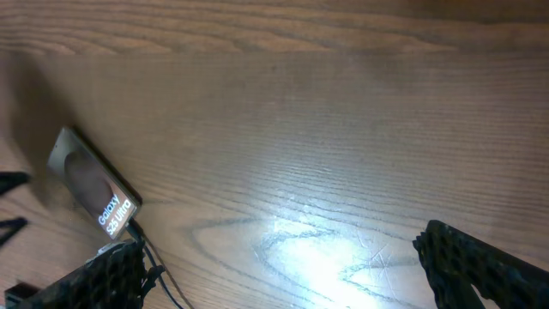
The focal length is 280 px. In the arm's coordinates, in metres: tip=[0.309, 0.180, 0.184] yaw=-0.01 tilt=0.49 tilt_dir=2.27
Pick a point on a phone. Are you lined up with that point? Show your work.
Phone: at (104, 193)
Going straight down, the gripper lands at: (337, 177)
Offset right in the image ≈ -0.310 m
Offset up in the image ≈ -0.038 m
Image right, in the arm's axes = (cos(yaw), sin(yaw)) = (cos(-0.01), sin(-0.01)) = (1.000, -0.010)
Image up, in the arm's axes = (-sin(yaw), cos(yaw)) = (0.010, 1.000)
Move = offset right × image right + offset up × image up = -0.310 × (1.000, -0.010) + (-0.038) × (0.010, 1.000) = (-0.310, -0.035) m
New position = tip + move = (0.309, 0.180) + (-0.310, -0.035) = (-0.001, 0.145) m
Length of the move = √((-0.310)² + (-0.035)²) = 0.312 m
Lined up (within 0.02 m)? 0.312 ≥ 0.02, so no
